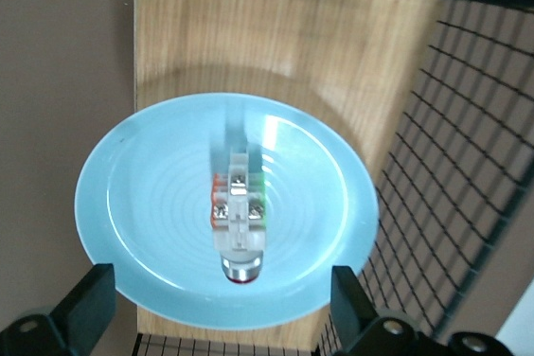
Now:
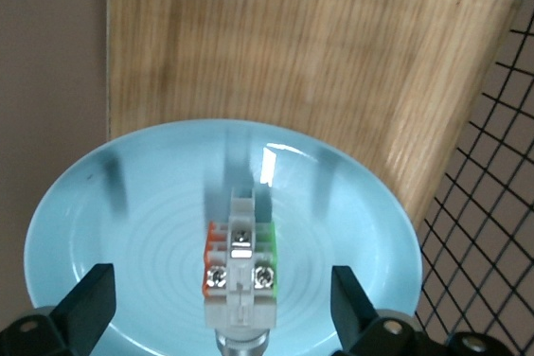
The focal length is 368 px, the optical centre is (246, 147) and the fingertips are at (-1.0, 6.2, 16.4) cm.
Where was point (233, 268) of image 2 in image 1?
[233, 202]
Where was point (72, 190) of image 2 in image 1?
[109, 151]
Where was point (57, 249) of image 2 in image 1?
[97, 198]
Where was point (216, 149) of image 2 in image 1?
[218, 116]
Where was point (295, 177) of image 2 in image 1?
[280, 138]
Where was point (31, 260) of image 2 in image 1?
[79, 209]
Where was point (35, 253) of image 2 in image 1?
[82, 202]
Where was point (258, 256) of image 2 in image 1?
[251, 195]
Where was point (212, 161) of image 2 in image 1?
[216, 126]
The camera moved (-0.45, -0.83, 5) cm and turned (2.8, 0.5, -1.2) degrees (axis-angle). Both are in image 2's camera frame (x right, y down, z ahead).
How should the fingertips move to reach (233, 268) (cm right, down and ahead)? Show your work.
In image 1: (233, 202)
Lens distortion: small
With the camera's turn undone = (233, 202) rotated by (-2.8, -0.5, 1.2) degrees = (228, 220)
Shift in y = 220 − 268 = -48 px
Pixels from centre = 220 − 147 = 73 px
Depth = (focal length × move down − pixels from centre × move ahead) / shift = (368 × (-0.83) − 73 × 5) / (-48) = (-305.44 − 365) / (-48) = -670.44 / (-48) = 14.0 cm
Right of the camera = (x − centre x) × depth / focal length = (233 − 246) × 14.0 / 368 = -0.5 cm
Down from the camera = (y − centre y) × depth / focal length = (268 − 147) × 14.0 / 368 = 4.6 cm
From the fingertips = (right, down, depth) − fingertips = (-0.5, 4.6, 14.0) − (-1.0, 6.2, 16.4) = (0.5, -1.6, -2.4) cm
Would the fingertips close on that exact spot? maybe
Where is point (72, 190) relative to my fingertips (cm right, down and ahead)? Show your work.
In image 1: (109, 151)
Lens distortion: small
With the camera's turn undone = (109, 151) rotated by (-2.8, -0.5, 1.2) degrees = (105, 166)
Shift in x = 105 − 72 = 33 px
Pixels from centre = 105 − 246 = -141 px
Depth = (focal length × move right − pixels from centre × move ahead) / shift = (368 × (-0.45) − (-141) × 5) / 33 = (-165.6 − (-705)) / 33 = 539.4 / 33 = 16.3 cm
Right of the camera = (x − centre x) × depth / focal length = (72 − 246) × 16.3 / 368 = -7.7 cm
Down from the camera = (y − centre y) × depth / focal length = (190 − 147) × 16.3 / 368 = 1.9 cm
From the fingertips = (right, down, depth) − fingertips = (-7.7, 1.9, 16.3) − (-1.0, 6.2, 16.4) = (-6.7, -4.3, -0.1) cm
Would the fingertips close on that exact spot? no
